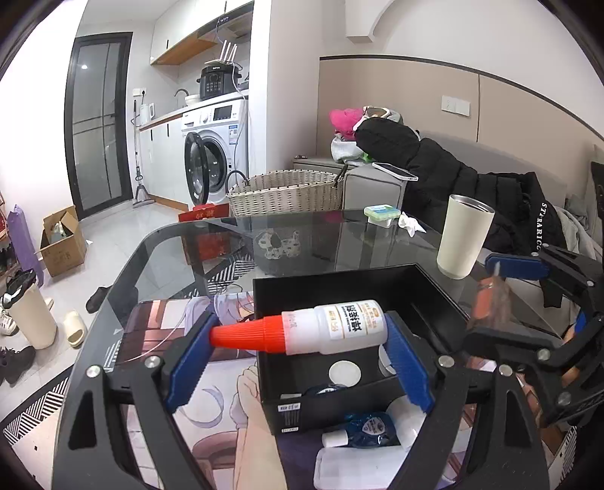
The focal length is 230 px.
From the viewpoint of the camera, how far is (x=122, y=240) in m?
1.40

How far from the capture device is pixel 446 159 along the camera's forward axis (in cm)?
79.5

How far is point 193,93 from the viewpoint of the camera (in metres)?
1.88

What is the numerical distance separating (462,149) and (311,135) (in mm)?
959

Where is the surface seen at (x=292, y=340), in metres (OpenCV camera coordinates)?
(-0.004, 0.040, 0.098)

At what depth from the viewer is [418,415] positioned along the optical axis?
0.408 ft

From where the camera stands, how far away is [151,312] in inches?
9.82

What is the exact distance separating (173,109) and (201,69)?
0.61 m

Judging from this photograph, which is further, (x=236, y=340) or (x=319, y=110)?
(x=319, y=110)

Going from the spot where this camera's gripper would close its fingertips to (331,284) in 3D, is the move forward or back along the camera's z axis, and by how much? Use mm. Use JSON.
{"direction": "forward", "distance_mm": 89}

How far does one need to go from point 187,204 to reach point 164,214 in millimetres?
312

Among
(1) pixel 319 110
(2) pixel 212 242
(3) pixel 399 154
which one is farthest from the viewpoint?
(1) pixel 319 110

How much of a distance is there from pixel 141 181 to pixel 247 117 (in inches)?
71.71

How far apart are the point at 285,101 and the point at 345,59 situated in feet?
1.85

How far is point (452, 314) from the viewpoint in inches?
6.84

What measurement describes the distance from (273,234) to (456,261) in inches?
13.80

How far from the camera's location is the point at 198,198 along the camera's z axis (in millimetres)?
1298

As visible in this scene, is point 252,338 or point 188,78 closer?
point 252,338

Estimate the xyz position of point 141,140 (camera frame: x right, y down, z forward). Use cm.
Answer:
(-172.6, -120.7, 186.8)

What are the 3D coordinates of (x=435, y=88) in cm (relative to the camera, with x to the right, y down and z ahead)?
(77.2, -93.2, 91.2)

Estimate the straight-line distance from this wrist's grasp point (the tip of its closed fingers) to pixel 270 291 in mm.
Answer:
83

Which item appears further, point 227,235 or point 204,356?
point 227,235

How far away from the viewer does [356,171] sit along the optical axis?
0.69m

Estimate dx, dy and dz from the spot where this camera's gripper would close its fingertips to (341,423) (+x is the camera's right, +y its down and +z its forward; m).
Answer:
(0.033, 0.102, 0.013)

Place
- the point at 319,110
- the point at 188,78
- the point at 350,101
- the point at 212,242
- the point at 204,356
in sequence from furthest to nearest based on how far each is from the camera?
the point at 188,78 > the point at 319,110 > the point at 350,101 > the point at 212,242 > the point at 204,356

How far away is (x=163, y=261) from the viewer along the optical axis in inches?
14.54

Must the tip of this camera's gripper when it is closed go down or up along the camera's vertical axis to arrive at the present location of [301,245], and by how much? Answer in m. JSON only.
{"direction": "up", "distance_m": 0.044}
